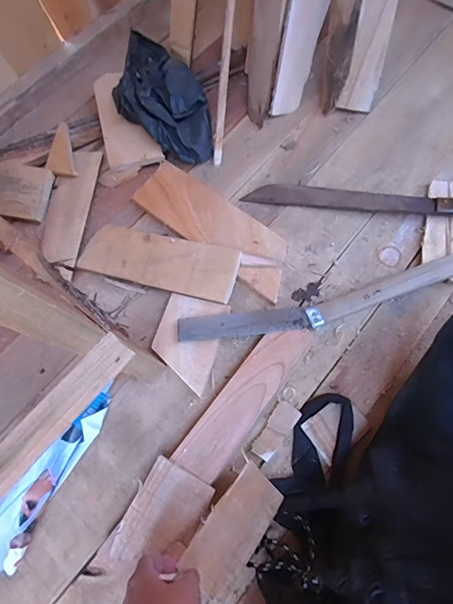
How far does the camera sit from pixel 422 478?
38.8 centimetres

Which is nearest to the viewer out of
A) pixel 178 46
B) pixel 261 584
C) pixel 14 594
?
pixel 261 584

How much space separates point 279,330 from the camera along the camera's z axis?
55.4cm

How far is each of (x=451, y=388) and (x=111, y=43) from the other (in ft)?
2.95

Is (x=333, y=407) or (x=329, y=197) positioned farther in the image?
(x=329, y=197)

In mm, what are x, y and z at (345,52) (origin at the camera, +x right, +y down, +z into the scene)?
(198, -414, 652)

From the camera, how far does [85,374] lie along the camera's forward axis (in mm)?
379

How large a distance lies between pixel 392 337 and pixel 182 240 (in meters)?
0.35

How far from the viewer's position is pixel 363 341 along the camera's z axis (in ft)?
1.87

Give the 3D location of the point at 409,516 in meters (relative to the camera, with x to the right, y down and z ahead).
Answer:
(0.175, 0.206, 0.375)

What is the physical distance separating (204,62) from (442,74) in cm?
45.2

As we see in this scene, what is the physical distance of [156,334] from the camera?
1.913 ft

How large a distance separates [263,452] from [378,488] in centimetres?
15.2

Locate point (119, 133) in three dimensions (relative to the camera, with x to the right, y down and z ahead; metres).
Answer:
(-0.188, -0.298, 0.693)

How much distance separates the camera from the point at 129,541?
46.3cm

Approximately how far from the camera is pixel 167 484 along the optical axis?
0.48m

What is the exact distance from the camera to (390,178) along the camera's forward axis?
0.67 m

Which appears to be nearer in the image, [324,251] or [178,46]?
[324,251]

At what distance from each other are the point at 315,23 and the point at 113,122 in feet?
1.26

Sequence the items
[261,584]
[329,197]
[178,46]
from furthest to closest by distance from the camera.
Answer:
[178,46] → [329,197] → [261,584]

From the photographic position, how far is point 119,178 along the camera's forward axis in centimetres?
69.8

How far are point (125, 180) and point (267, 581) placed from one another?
633 mm
